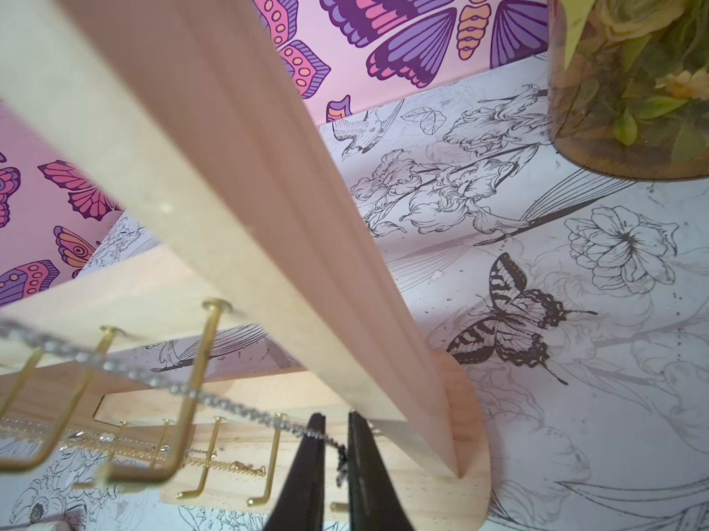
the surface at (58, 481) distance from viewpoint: 0.296 metres.
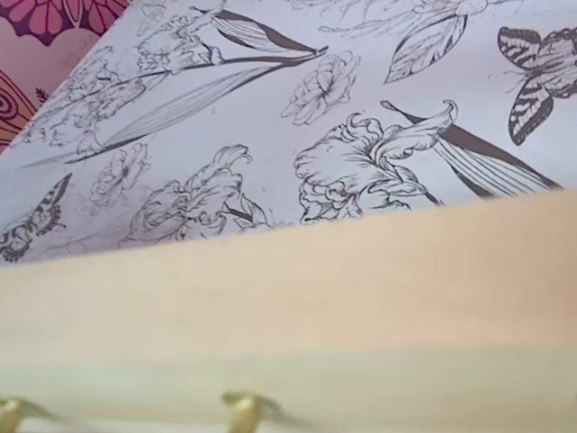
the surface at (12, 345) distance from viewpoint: 0.086 metres.
